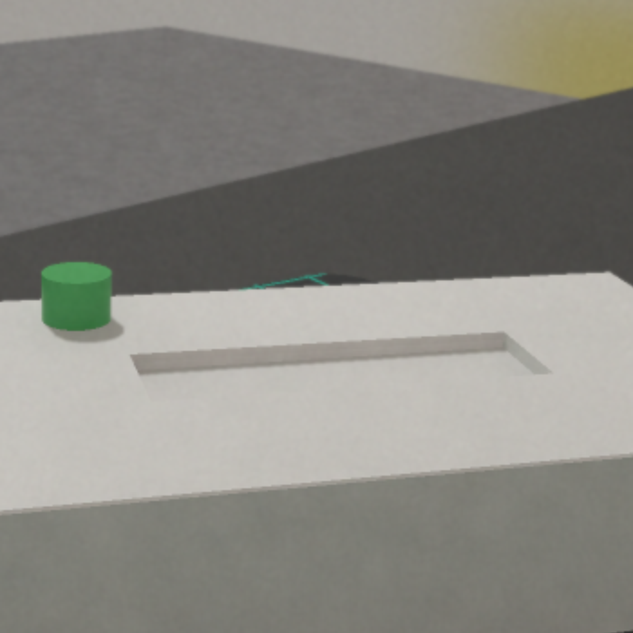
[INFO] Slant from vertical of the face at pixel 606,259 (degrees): 90 deg
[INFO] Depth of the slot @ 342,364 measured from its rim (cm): 0.4 centimetres
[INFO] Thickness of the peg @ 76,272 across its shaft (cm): 1.5 centimetres
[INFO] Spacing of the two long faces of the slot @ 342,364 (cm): 2.4 centimetres
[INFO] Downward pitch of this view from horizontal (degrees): 20 deg
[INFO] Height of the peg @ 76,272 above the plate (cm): 1.0 centimetres
